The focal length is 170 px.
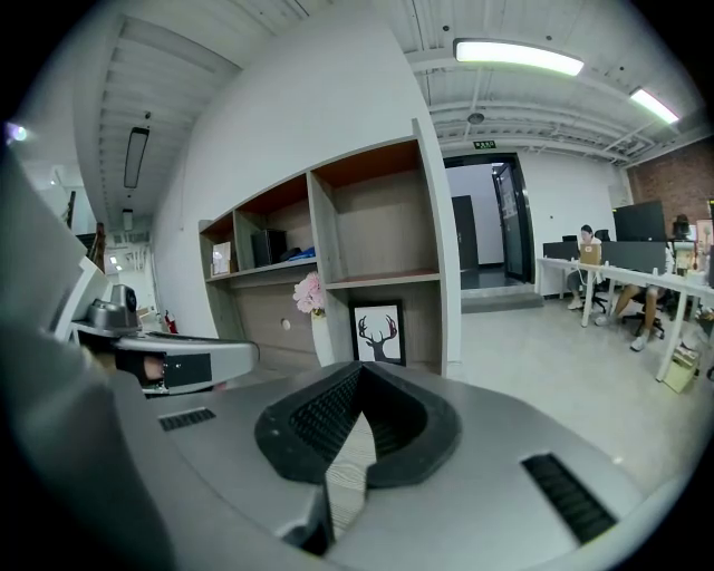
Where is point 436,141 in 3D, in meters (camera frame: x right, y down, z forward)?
(0.196, -0.371, 0.349)

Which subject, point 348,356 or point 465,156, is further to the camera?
point 465,156

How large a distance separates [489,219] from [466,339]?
261.0cm

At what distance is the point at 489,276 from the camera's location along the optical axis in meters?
2.967

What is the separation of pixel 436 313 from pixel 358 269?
0.811ft

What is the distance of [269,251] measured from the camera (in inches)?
18.87

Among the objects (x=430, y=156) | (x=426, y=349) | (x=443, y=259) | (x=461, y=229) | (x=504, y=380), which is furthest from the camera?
(x=461, y=229)

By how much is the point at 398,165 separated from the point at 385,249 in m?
0.216

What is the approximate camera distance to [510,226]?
2.538 metres

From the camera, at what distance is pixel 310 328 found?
58.0cm

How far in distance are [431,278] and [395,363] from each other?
0.945ft

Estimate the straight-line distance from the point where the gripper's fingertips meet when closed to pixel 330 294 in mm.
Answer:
296

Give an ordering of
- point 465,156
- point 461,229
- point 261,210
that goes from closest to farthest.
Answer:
1. point 261,210
2. point 465,156
3. point 461,229

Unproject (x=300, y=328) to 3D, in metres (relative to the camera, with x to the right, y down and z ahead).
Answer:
(-0.232, 0.178, 0.595)

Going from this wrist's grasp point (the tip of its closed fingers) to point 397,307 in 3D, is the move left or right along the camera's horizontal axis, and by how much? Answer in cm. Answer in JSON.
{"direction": "right", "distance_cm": 10.2}

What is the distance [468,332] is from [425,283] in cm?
191.7

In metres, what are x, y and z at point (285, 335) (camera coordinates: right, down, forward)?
(-0.315, 0.219, 0.628)

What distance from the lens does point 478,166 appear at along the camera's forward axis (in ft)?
8.786

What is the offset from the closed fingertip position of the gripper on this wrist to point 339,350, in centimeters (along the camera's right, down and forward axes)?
(-5.3, 12.7, 30.7)

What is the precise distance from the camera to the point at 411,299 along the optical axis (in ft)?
1.460

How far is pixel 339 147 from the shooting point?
43.7 cm

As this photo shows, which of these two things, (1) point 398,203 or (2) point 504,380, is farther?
(2) point 504,380

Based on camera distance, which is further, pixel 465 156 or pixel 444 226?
pixel 465 156

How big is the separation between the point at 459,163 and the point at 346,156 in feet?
10.836

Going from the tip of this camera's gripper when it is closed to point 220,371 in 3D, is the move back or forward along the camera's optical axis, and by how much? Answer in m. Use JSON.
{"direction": "back", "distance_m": 0.020}

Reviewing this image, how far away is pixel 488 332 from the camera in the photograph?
1.737m

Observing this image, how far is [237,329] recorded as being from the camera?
2.242ft
